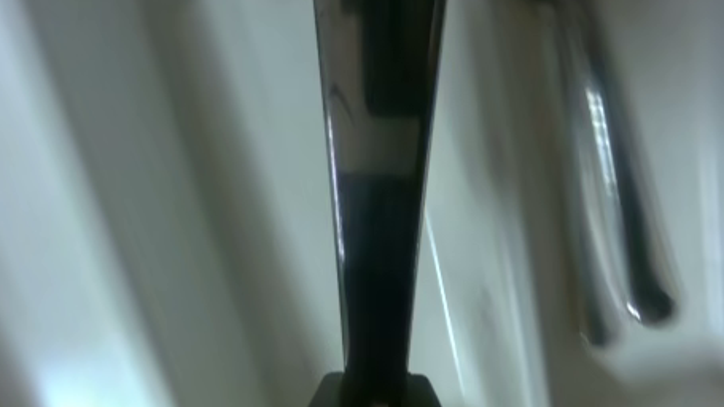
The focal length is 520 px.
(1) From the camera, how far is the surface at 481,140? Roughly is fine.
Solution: Around 18 cm
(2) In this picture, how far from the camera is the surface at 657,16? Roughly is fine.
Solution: Around 17 cm
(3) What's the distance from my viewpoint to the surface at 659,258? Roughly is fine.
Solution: Around 19 cm
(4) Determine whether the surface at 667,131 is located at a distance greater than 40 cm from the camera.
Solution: No
